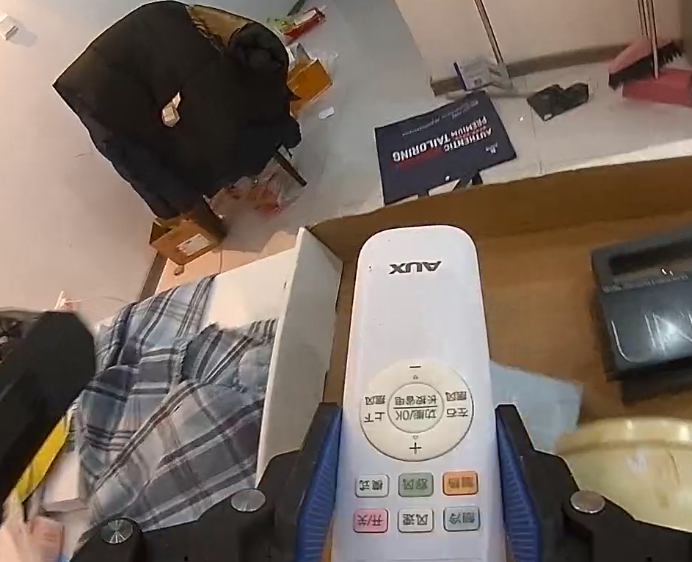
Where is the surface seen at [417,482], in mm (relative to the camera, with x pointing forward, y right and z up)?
(97, 16, -47)

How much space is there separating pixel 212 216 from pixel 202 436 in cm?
155.2

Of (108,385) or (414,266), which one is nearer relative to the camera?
(414,266)

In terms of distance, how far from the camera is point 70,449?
12.32 inches

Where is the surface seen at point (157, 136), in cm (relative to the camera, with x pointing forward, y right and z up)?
(122.3, -57.4, 42.8)

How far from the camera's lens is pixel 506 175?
1208mm

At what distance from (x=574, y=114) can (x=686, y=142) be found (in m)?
1.193

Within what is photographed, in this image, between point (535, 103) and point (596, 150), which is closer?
point (596, 150)

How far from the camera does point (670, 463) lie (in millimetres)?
87

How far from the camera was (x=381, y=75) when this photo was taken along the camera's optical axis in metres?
1.858

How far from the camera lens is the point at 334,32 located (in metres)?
2.449

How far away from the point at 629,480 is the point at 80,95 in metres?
1.428

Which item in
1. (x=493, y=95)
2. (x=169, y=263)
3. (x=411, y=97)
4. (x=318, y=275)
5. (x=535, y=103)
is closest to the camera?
(x=318, y=275)

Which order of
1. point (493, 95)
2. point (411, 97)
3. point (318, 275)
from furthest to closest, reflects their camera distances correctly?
point (411, 97) → point (493, 95) → point (318, 275)

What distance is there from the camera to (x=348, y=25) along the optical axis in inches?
94.84

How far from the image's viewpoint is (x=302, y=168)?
173.3 centimetres

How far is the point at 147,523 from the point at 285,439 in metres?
0.132

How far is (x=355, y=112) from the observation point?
177.1 cm

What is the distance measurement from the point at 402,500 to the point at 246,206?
1.770 m

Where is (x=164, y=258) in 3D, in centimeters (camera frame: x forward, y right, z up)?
(188.6, -80.6, 10.3)

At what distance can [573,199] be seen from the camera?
18.7 cm

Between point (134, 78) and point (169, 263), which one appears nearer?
point (134, 78)

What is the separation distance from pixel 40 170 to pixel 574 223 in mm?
1813
